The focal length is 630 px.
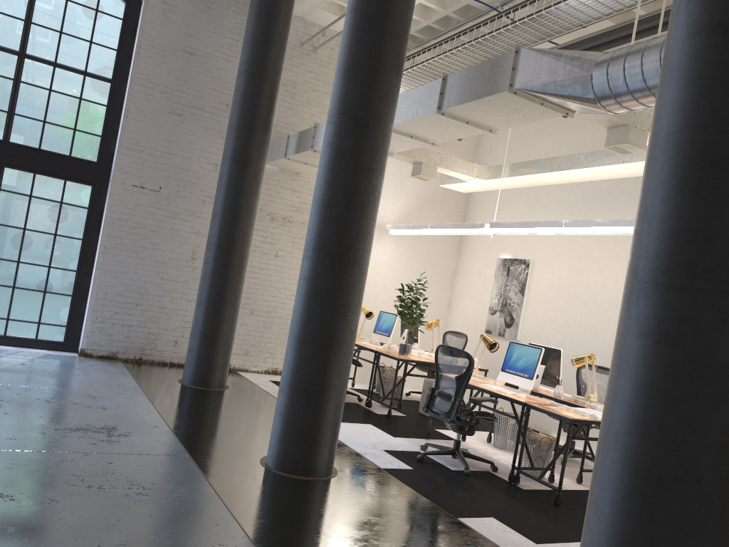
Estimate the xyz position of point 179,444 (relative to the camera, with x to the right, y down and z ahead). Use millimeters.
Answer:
(-1458, 1274, 4981)

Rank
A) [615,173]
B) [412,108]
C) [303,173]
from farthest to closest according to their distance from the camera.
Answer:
[303,173] → [615,173] → [412,108]

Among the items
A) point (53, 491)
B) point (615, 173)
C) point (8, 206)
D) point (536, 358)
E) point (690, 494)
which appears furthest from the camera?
point (8, 206)

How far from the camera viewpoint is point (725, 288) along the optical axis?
2.01 m

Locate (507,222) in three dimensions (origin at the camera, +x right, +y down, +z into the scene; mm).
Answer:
(1638, -696, 7246)

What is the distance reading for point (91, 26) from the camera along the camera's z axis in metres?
8.18

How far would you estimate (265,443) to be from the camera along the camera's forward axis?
18.0 ft

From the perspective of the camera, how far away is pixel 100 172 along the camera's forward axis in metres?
8.29

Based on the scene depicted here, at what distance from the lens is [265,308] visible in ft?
30.2

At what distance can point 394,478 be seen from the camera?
508cm

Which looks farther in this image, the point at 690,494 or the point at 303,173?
the point at 303,173

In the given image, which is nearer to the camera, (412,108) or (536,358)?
(412,108)

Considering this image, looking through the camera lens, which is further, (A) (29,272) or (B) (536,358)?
(A) (29,272)

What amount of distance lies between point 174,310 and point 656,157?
7367 millimetres

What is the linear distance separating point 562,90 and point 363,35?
1586 mm

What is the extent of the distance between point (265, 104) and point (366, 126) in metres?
3.20

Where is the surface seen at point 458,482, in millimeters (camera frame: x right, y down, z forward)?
(791, 1671, 5296)

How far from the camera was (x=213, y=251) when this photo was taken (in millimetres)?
7478

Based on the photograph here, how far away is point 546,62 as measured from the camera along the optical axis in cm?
419

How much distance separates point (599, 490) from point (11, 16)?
337 inches

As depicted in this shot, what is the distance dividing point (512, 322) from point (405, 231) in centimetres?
206

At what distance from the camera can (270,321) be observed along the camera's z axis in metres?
9.26

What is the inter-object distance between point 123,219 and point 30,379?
261 centimetres
